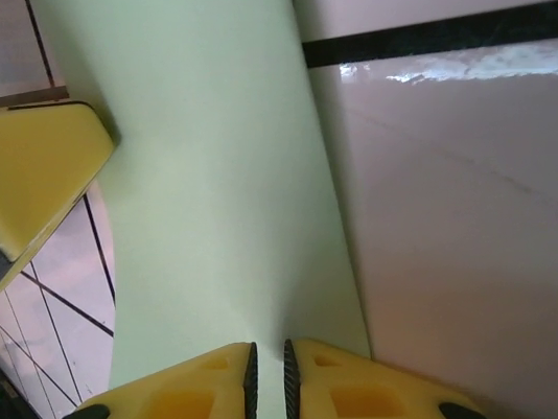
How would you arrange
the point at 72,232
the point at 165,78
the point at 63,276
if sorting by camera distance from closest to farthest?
the point at 165,78 → the point at 72,232 → the point at 63,276

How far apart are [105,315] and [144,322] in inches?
1.59

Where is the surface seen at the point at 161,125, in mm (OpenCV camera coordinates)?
(-28, -20, 99)

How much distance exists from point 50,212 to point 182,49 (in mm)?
50

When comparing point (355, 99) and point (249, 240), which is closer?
point (355, 99)

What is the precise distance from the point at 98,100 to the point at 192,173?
42mm

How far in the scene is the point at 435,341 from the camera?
2.73 inches

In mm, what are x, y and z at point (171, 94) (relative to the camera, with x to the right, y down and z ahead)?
(-24, -26, 92)

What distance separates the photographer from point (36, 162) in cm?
9.4

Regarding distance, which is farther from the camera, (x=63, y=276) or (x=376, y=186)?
(x=63, y=276)

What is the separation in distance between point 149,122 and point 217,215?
3.0 centimetres

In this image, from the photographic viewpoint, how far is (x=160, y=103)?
0.096 metres

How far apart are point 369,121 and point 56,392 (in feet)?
1.122

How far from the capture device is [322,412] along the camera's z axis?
62 millimetres

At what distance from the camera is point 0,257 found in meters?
0.092

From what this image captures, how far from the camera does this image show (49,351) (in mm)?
275

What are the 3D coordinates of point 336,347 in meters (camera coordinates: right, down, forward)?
(0.012, 0.028, 0.084)

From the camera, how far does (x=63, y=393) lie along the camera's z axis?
29.3cm

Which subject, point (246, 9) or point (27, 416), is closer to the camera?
point (246, 9)

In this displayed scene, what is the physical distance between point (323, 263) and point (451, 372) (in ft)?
0.092

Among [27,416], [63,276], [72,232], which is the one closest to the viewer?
[72,232]

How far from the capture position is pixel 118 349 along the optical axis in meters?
0.171

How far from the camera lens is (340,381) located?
71 millimetres
